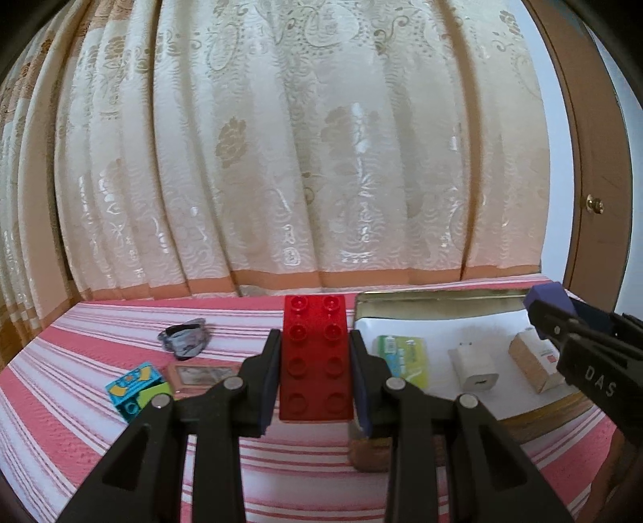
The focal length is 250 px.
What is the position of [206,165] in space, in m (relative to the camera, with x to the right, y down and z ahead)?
(-0.190, -0.192, 0.373)

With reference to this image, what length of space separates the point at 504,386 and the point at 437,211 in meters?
0.298

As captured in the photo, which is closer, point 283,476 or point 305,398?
point 305,398

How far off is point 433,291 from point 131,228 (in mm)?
523

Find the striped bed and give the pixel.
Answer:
(80, 402)

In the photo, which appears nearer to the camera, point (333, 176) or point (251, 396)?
point (251, 396)

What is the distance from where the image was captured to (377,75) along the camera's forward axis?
0.887ft

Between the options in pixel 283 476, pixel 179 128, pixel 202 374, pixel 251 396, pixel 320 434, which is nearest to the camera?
pixel 251 396

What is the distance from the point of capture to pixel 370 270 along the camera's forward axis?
1.358 feet

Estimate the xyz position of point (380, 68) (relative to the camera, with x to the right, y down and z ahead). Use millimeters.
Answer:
(100, -311, 264)

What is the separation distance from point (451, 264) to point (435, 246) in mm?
50

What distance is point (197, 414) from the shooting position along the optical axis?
6.5 cm

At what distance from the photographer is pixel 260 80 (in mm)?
273

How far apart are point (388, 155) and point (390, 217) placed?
0.098m

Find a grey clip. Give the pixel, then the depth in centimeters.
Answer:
(185, 337), 26.2 centimeters

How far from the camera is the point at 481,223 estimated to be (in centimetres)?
35.7

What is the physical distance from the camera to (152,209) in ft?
1.136

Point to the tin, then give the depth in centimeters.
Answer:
(438,296), 28.6 centimeters

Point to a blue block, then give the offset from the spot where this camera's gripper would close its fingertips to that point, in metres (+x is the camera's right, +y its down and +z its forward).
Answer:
[134, 382], offset (-0.177, 0.072, 0.047)

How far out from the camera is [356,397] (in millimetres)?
86

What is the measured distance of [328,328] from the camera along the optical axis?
11.1 centimetres
